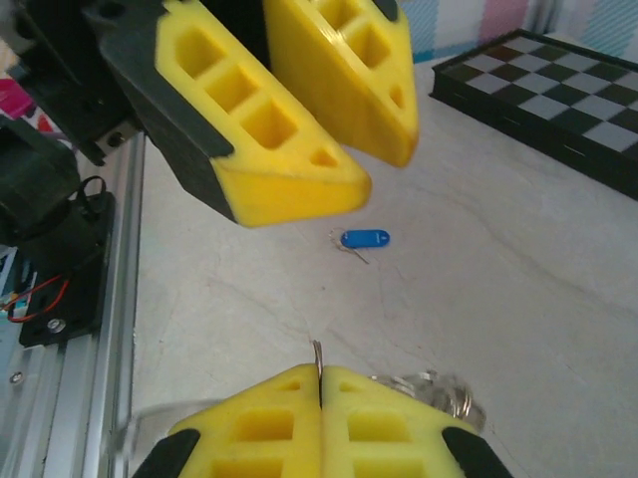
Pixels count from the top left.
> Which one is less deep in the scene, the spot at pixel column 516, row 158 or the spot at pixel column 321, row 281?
spot at pixel column 321, row 281
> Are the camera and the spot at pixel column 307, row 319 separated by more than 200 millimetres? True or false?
True
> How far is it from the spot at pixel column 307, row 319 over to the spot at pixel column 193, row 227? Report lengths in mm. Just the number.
179
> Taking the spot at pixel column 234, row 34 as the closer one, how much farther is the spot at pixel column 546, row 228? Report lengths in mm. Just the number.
252
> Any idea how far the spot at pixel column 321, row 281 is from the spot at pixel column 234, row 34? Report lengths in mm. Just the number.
264
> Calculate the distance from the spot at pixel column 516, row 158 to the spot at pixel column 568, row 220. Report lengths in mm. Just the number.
104
